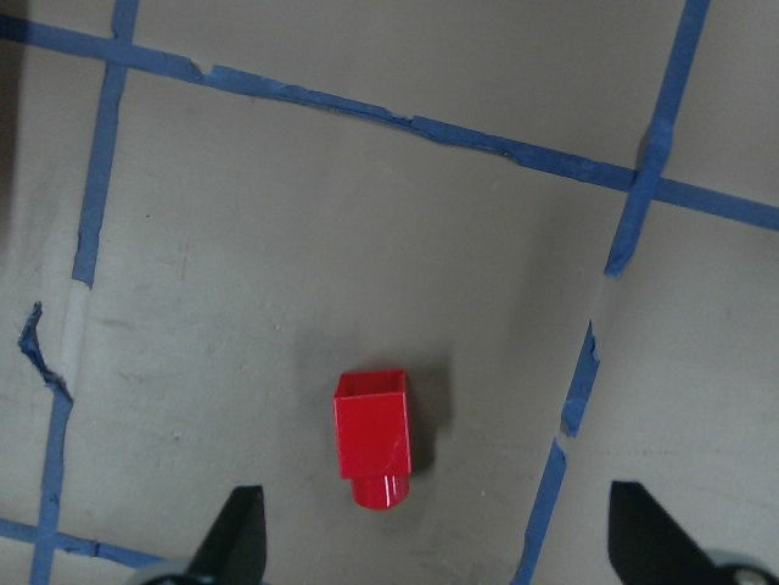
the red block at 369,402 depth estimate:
24 centimetres
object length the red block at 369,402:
6 centimetres
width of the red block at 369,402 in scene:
3 centimetres
